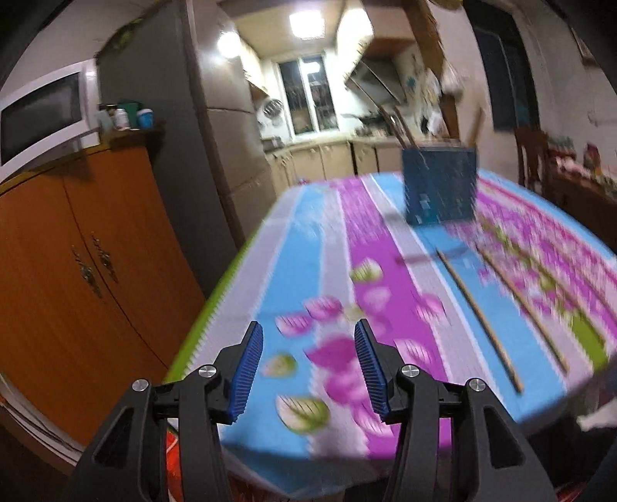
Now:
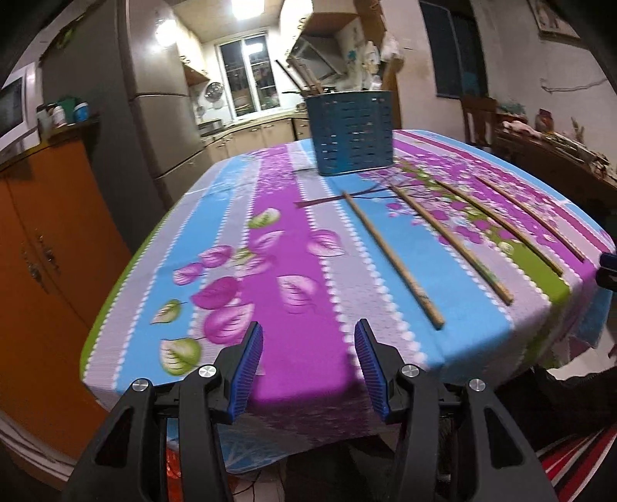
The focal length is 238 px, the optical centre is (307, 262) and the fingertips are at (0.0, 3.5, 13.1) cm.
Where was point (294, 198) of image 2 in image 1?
[390, 251]
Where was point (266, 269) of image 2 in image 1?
[380, 332]
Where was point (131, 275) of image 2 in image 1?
[220, 310]
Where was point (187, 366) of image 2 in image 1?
[310, 424]
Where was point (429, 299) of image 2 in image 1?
[515, 370]
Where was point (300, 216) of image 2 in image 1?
[403, 275]
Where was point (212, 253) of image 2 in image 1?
[320, 305]
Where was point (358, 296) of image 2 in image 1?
[464, 368]
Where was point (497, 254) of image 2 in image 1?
[562, 327]
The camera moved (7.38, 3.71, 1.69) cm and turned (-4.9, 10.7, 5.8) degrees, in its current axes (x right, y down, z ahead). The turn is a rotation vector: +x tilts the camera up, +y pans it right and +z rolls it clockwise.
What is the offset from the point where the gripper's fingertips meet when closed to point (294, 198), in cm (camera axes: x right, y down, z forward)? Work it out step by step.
In image 1: (390, 251)
Lens distortion: too large to triangulate
Estimated depth ≈ 33.2 cm
Right of the camera ≈ -2.0 cm
Down from the camera ≈ -9.3 cm
From the fingertips = (right, down, depth) − fingertips = (-2.0, -9.3, 33.2) − (0.0, 3.5, 13.1) = (-2.0, -12.8, 20.1) cm
Would the fingertips close on that exact spot? no
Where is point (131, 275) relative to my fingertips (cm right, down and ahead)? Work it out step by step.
In image 1: (220, 310)
Lens distortion: too large to triangulate
Estimated depth ≈ 25.5 cm
Right of the camera ≈ -23.7 cm
Down from the camera ≈ 1.7 cm
From the fingertips = (right, down, depth) − fingertips = (-23.7, 1.7, 25.5) − (0.0, 3.5, 13.1) = (-23.7, -1.8, 12.4) cm
Would the fingertips close on that exact spot? no
